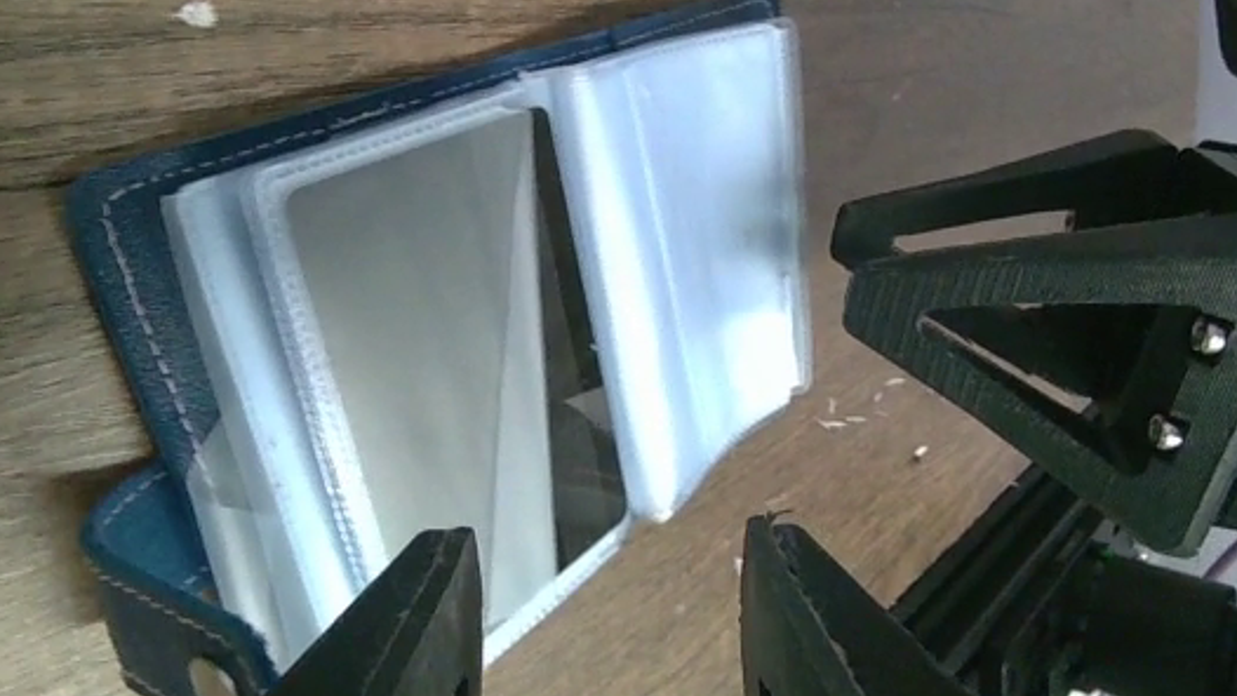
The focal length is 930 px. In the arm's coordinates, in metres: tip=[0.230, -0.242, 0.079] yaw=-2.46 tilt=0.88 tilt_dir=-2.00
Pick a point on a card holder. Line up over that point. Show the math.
Card holder: at (490, 297)
Spot straight below the gripper: (319, 461)
Gap right in the picture: about 0.032 m
Gap up in the picture: about 0.020 m
Picture right, in the arm's axes = (cos(yaw), sin(yaw)) = (cos(-2.46), sin(-2.46)) = (-0.777, -0.630)
Picture up, in the arm's axes = (-sin(yaw), cos(yaw)) = (0.630, -0.777)
Move = gap right * picture right + gap up * picture up = 0.032 * (-0.777, -0.630) + 0.020 * (0.630, -0.777) = (-0.012, -0.036) m
New position = tip + move = (0.230, -0.242) + (-0.012, -0.036) = (0.218, -0.278) m
Length of the move = sqrt((-0.012)^2 + (-0.036)^2) = 0.038 m
Lined up before the move (within 0.02 m)? 0.038 >= 0.02, so no
